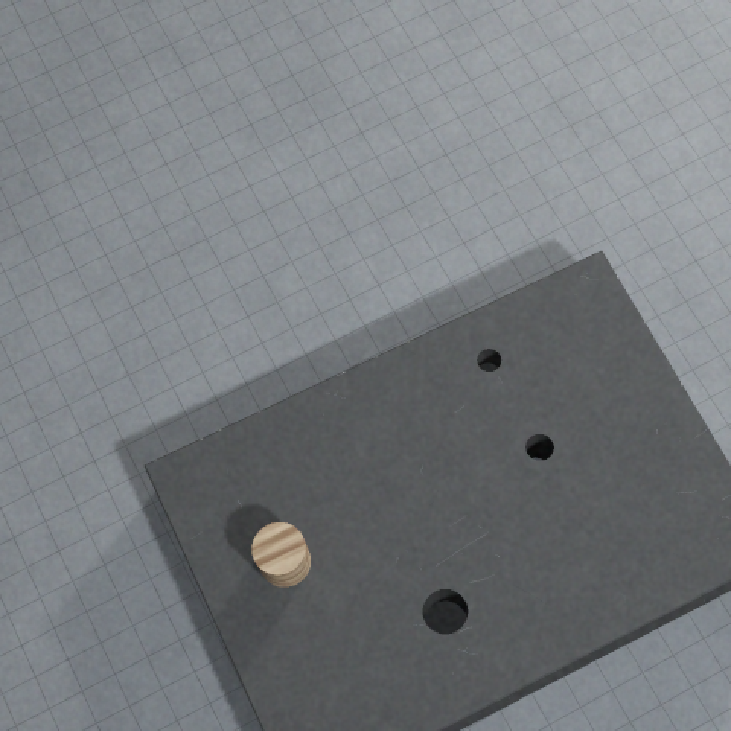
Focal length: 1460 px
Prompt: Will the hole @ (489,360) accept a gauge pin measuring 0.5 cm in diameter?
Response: Yes

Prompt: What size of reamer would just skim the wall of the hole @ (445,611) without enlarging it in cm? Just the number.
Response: 1.3

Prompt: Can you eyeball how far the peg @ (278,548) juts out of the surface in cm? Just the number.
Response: 1.7

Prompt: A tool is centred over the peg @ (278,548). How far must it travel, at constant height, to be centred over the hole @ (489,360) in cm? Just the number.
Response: 8.7

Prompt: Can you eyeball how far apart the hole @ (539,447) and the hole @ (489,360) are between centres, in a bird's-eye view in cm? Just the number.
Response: 3.2

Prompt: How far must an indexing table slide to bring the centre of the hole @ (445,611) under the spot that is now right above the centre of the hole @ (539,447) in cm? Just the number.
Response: 5.7

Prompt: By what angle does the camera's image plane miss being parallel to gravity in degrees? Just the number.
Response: 69

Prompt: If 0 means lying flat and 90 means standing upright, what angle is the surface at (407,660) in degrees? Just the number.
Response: 0

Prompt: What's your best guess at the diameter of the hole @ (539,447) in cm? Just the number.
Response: 0.8

